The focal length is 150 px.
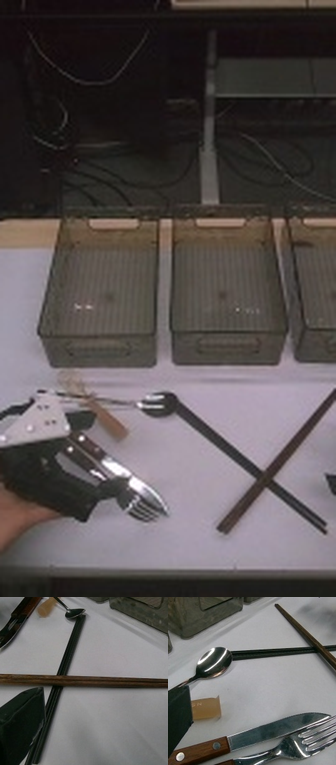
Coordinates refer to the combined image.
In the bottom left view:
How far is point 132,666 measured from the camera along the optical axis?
0.594 feet

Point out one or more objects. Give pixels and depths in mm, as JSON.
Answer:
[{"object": "black chopsticks", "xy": [64, 667], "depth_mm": 196}, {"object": "brown chopsticks", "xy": [99, 681], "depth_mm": 167}]

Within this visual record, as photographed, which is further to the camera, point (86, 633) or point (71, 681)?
point (86, 633)

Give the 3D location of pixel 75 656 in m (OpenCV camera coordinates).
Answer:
(-0.011, -0.033, 0.210)

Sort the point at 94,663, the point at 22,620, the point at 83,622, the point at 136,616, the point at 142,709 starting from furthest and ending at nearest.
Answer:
1. the point at 22,620
2. the point at 83,622
3. the point at 136,616
4. the point at 94,663
5. the point at 142,709

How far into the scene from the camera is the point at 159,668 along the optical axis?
0.558ft

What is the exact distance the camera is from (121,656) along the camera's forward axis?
19.5 cm

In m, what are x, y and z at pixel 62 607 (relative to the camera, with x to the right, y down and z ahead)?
(-0.043, -0.151, 0.319)

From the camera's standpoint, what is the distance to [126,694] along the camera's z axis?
157mm

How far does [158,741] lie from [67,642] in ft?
0.589

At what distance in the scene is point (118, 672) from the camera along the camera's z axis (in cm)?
17.8

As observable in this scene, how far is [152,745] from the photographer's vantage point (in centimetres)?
12.0

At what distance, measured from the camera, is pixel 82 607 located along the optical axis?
0.306 meters

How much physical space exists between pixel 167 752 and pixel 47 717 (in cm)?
11.0

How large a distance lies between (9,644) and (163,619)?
0.237 metres

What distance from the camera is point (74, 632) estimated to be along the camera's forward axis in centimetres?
24.5

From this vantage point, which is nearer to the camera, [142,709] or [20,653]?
[142,709]

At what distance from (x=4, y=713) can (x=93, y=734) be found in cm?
9.0
